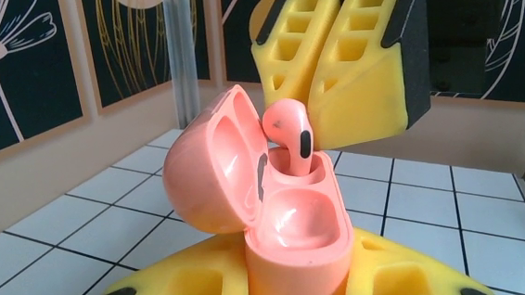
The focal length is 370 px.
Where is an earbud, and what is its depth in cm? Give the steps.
Location: (285, 122)
Edge pixels: (279, 100), (300, 175)
Apparent size = √((300 - 279)² + (175 - 100)²) = 78 px
Physical size ≈ 2.1 cm
Depth = focal length × physical size / apparent size = 370 × 2.1 / 78 = 10.0 cm
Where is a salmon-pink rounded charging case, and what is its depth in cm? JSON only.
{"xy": [293, 220], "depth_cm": 8.1}
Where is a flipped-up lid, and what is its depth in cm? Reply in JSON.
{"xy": [211, 163], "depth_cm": 7.0}
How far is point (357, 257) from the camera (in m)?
0.079
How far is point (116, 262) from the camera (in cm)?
44.7
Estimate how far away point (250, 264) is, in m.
0.072
